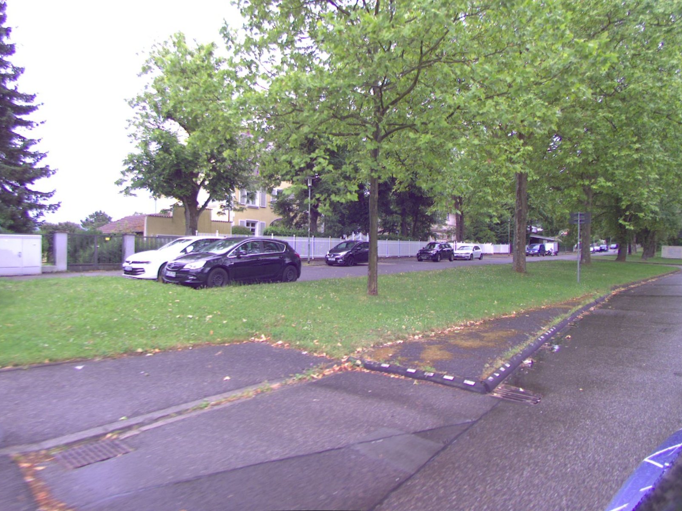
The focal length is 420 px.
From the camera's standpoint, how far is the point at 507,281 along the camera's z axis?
15931 millimetres

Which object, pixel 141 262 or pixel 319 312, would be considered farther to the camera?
pixel 141 262

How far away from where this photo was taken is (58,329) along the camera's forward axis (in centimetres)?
621

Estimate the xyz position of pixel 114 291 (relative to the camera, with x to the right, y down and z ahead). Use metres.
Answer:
(-5.11, 0.78, 9.30)

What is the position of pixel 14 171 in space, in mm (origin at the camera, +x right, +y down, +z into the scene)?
(-13254, -3278, 16437)

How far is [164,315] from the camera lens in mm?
7552

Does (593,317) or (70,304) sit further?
(593,317)

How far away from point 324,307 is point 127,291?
4.54m

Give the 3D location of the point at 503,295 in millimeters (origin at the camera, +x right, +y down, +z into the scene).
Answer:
(4522, 1066, 12103)

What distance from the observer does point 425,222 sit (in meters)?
46.9

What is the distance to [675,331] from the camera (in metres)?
8.44

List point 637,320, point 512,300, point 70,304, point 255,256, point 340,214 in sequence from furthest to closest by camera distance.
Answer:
point 340,214
point 255,256
point 512,300
point 637,320
point 70,304

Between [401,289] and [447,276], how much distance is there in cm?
488

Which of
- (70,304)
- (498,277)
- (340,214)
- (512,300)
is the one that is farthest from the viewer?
(340,214)

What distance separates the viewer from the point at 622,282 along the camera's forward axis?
1950cm

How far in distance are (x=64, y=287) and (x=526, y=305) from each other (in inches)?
457

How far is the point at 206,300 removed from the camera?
29.0ft

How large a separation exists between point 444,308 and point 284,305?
11.6 feet

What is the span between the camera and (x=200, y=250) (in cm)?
1244

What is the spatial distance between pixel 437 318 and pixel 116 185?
785 inches

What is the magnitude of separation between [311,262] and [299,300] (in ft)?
52.5

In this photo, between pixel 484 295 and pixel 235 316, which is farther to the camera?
pixel 484 295

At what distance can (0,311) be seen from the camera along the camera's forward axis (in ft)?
23.4
